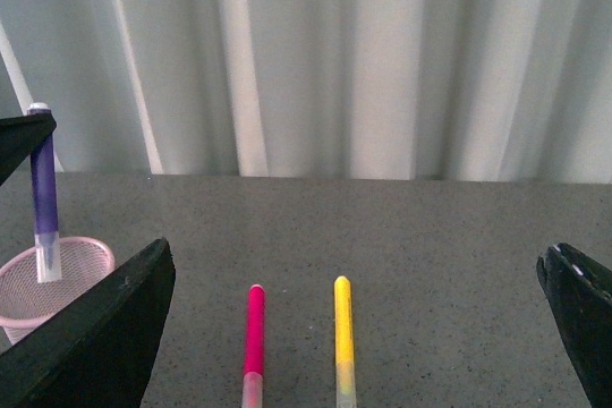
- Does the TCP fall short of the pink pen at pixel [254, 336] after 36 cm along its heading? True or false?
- false
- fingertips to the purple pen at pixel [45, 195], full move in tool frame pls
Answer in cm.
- 20.7 cm left; 12.3 cm down; 19.5 cm forward
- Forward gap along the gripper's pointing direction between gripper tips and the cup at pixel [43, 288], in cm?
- 18.0 cm
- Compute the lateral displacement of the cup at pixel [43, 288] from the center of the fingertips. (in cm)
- 22.6 cm left
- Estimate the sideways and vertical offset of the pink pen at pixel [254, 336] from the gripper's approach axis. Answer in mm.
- 63 mm left; 276 mm down
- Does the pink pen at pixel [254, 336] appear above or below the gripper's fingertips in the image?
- below
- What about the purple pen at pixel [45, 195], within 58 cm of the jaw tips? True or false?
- true
